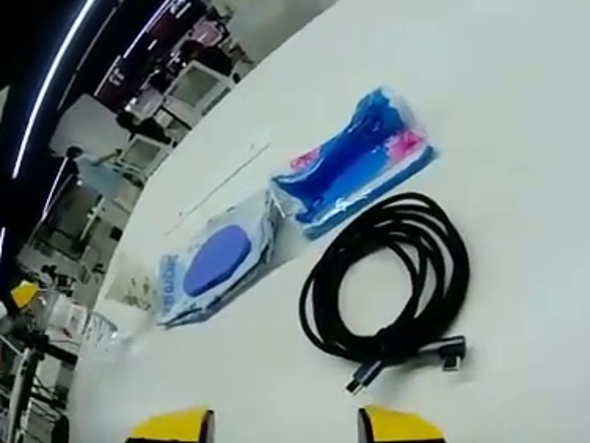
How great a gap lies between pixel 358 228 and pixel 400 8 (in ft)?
1.453

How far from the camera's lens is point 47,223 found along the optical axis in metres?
4.333

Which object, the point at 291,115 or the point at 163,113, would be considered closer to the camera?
the point at 291,115

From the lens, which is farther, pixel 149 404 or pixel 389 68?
pixel 389 68

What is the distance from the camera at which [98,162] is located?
3.254m

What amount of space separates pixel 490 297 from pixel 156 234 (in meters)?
0.652

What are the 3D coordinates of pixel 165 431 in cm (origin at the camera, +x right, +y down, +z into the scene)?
(-3.7, 6.0, 7.6)

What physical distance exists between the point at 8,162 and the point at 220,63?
384.4 cm

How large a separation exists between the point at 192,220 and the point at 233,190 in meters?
0.108

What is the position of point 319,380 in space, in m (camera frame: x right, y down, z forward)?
(0.016, 0.098, 0.187)

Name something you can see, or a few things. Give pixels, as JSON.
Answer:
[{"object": "black cable", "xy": [386, 296]}]

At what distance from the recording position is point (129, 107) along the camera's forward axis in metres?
3.166

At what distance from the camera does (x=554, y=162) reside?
15.0 centimetres

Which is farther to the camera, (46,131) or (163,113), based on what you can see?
(46,131)

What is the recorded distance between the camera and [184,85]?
255.8 centimetres

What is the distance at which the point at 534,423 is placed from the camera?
0.302 feet

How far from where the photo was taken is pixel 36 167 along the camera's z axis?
4265 millimetres

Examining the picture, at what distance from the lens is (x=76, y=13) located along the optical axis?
9.088 ft
